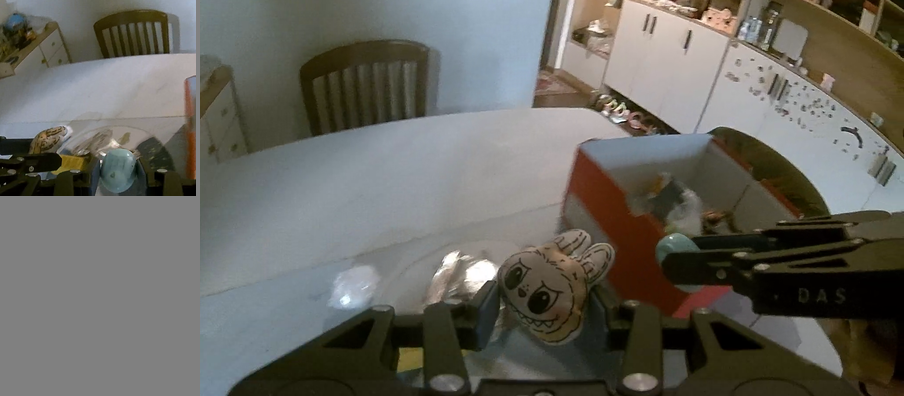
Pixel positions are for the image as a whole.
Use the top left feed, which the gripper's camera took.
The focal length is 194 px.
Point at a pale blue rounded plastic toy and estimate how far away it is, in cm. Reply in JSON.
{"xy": [118, 171], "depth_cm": 13.2}
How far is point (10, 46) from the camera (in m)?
1.032
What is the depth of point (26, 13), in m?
1.159
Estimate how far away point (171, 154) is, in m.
0.337
